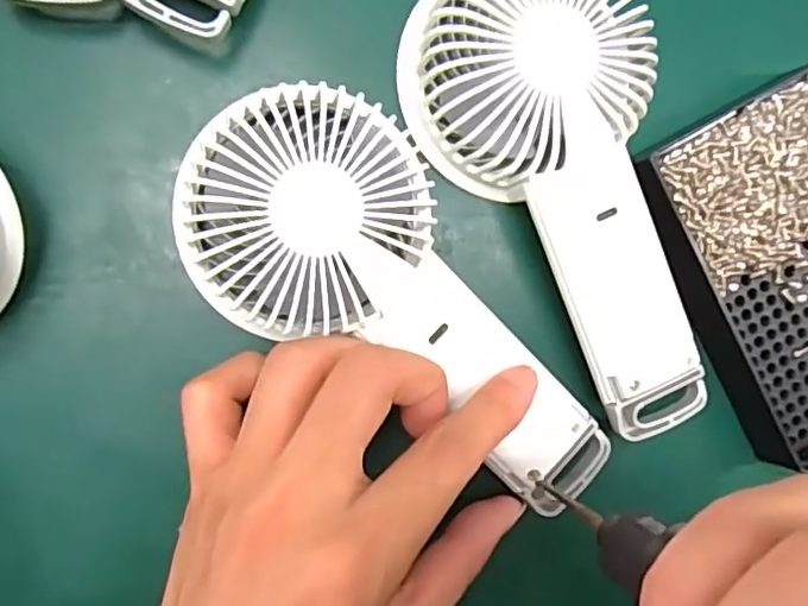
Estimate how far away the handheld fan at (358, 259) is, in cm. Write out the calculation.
Endpoints: (261, 88), (548, 518)
True span ≈ 17.7 cm
Apparent span = √((548 - 261)² + (518 - 88)²) = 517 px
Focal length ≈ 660 px
Depth = focal length × true span / apparent span = 660 × 17.7 / 517 = 22.6 cm
